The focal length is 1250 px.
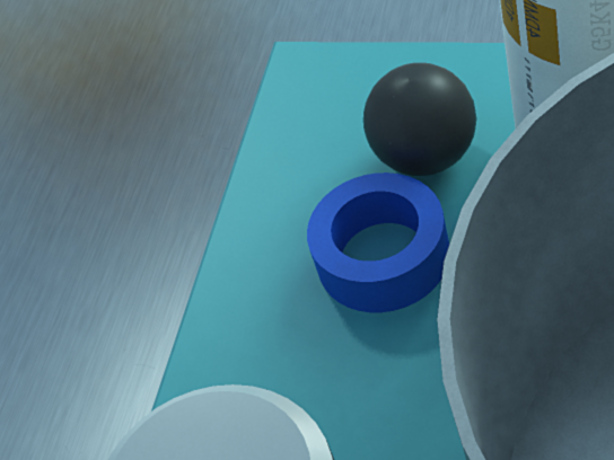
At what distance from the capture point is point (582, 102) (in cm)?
34.2

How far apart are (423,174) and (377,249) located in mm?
33

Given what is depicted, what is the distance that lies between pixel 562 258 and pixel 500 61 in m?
0.15

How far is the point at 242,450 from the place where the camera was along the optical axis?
26.5cm

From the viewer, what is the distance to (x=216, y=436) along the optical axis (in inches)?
10.59

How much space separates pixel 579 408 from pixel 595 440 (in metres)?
0.01

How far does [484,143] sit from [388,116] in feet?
0.17

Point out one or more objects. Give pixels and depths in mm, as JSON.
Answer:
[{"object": "ball", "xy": [419, 118], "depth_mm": 448}]

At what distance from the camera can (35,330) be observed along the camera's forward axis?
55.67 inches

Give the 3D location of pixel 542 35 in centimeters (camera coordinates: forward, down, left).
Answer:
(38.6, -6.1, -7.3)

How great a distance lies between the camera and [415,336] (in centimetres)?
43.5

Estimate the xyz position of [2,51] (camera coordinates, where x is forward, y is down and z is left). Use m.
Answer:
(1.737, -0.247, 0.419)

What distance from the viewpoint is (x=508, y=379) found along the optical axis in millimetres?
377

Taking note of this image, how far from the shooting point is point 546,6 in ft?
1.23

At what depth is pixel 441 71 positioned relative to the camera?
0.46 metres
